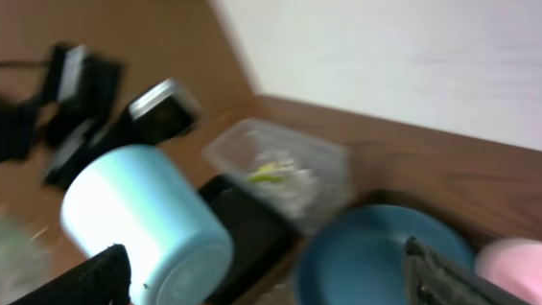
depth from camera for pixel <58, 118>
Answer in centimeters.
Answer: 29.4 cm.
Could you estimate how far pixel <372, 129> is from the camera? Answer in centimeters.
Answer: 67.3 cm.
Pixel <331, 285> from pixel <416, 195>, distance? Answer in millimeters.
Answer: 197 mm.
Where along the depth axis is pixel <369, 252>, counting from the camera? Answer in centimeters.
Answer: 43.8 cm.
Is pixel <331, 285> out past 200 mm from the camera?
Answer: Yes.
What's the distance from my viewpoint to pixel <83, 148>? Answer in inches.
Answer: 9.4 in.
